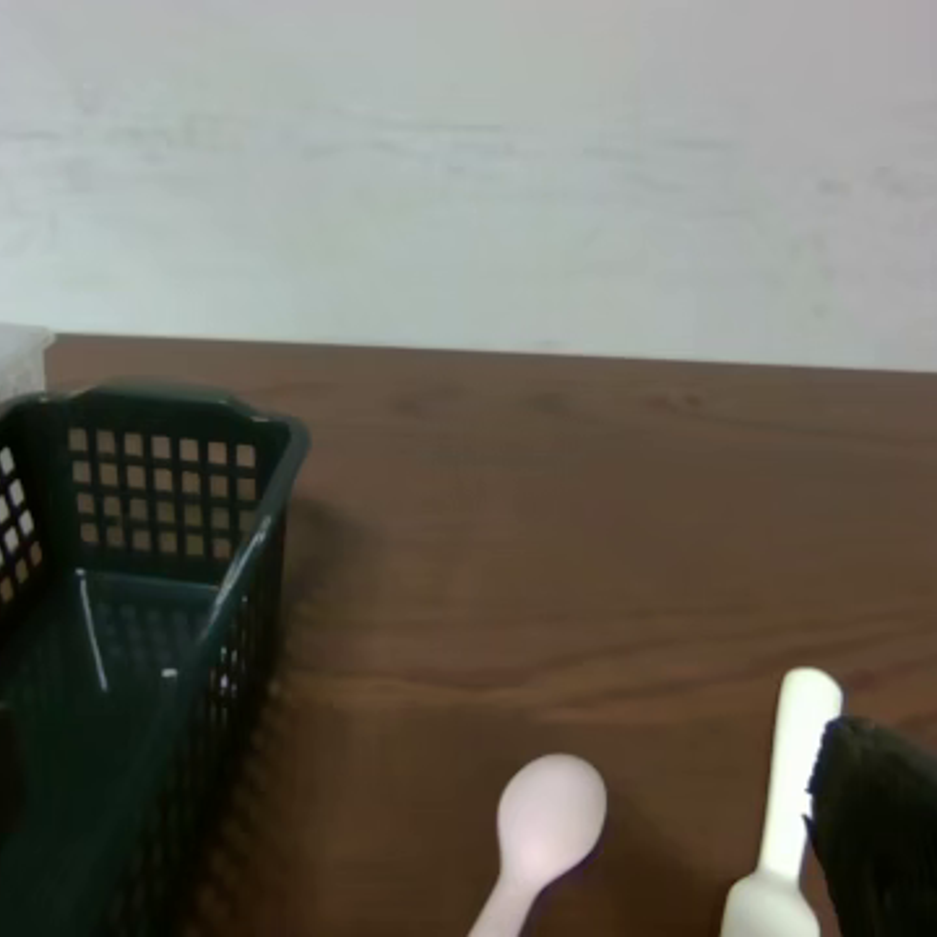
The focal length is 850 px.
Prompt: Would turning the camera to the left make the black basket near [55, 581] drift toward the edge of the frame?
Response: No

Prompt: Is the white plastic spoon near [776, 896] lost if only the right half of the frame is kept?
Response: No

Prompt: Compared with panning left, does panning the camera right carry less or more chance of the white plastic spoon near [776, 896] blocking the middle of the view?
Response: More

